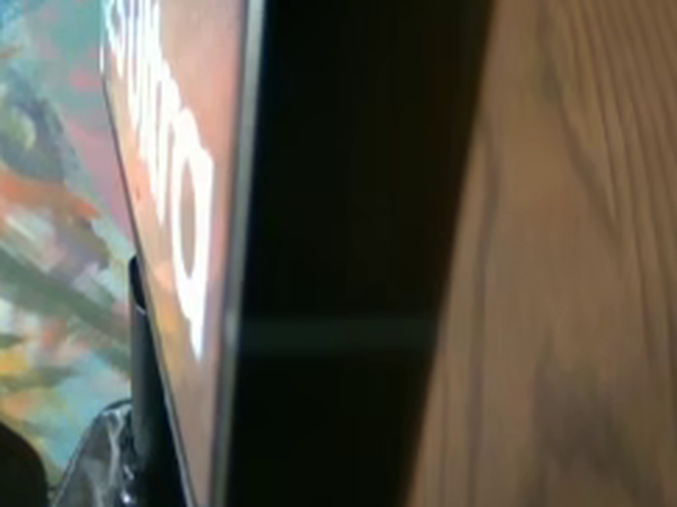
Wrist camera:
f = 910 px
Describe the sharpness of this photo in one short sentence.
The photo is blurry, with soft edges throughout.
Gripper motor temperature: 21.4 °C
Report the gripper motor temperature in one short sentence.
The gripper motor temperature is 21.4 °C.
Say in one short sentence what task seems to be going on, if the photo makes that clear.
No clear task can be made out from this close-up view.
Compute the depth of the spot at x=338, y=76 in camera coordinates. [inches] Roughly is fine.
roughly 2 inches
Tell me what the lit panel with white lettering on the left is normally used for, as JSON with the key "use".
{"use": "displaying text or images"}
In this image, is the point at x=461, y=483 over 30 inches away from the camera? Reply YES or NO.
NO
